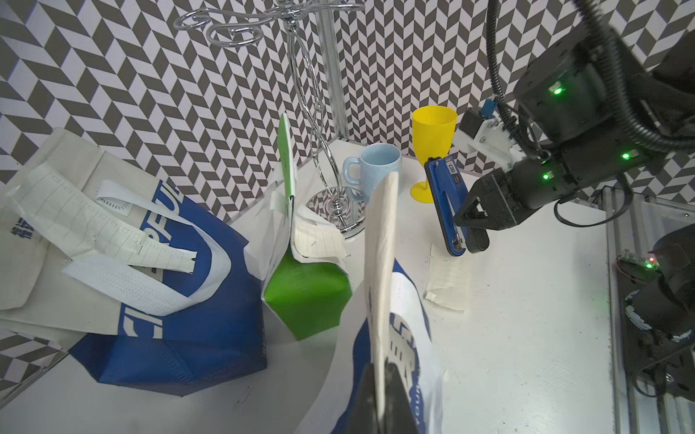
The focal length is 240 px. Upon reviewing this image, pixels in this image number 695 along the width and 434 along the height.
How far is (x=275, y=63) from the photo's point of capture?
54.6cm

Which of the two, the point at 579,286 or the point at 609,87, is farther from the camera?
the point at 579,286

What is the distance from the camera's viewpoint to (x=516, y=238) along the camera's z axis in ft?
1.541

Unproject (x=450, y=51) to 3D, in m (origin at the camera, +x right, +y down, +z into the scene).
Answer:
(0.177, -0.369, 0.525)

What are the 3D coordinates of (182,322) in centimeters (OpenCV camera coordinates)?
(-19.2, 8.6, 24.8)

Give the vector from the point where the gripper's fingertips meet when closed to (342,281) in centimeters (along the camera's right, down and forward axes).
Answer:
(-3.4, 0.7, 21.4)

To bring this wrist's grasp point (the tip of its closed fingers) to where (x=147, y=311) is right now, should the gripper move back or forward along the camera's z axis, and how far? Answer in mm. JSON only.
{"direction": "forward", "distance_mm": 125}

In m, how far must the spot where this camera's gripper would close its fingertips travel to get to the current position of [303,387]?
0.288

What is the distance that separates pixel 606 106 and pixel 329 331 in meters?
0.392

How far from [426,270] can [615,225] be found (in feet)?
1.253

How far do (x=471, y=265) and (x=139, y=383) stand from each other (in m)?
0.468

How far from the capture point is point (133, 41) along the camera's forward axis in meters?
0.353

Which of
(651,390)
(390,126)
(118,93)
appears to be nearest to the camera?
(651,390)

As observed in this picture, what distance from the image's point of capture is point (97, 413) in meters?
0.325

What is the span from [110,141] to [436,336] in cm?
56.0

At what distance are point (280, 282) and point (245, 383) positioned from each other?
6.38 inches

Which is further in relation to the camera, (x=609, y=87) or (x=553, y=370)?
(x=553, y=370)

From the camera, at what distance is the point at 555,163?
247mm

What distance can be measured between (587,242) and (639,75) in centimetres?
36.1

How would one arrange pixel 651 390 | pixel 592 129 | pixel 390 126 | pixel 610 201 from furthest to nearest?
pixel 390 126 > pixel 610 201 > pixel 651 390 > pixel 592 129

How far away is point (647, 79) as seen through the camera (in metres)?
0.183

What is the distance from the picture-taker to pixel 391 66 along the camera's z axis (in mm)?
607

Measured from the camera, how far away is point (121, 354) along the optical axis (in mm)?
230

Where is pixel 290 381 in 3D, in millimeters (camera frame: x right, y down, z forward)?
(-108, 191, 334)

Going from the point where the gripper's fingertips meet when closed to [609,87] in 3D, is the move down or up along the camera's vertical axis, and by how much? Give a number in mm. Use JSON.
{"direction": "up", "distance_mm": 156}

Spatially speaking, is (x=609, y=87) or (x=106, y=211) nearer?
(x=609, y=87)

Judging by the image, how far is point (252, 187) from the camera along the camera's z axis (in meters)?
0.595
